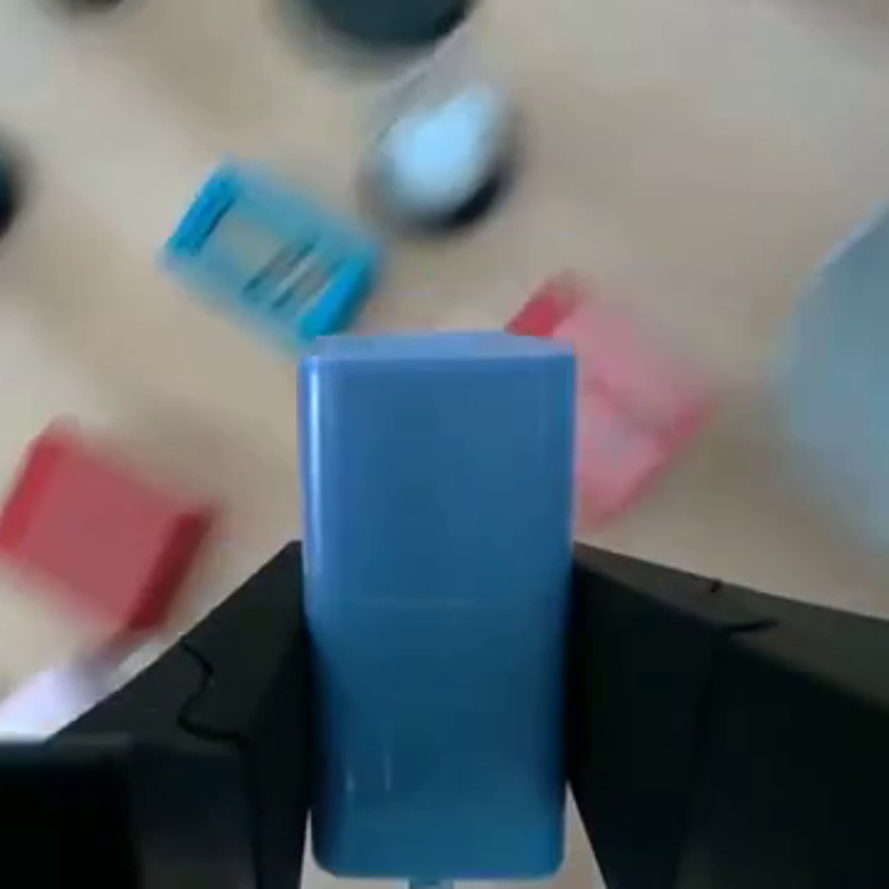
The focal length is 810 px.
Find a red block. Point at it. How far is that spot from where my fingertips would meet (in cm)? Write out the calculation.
Where the fingertips would meet: pixel (429, 576), depth ~ 10.9 cm
Red block: pixel (95, 532), depth ~ 23.9 cm
Ahead = object depth - fingertip depth = 23.9 - 10.9 = 13.0 cm
Right of the fingertips ~ -8.7 cm
Down from the fingertips ~ 0.9 cm
Distance = sqrt(ahead**2 + right**2 + down**2) = sqrt(13.0**2 + (-8.7)**2 + 0.9**2) = 15.7 cm
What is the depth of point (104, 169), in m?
0.29
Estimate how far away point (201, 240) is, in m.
0.26
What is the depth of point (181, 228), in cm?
25.8
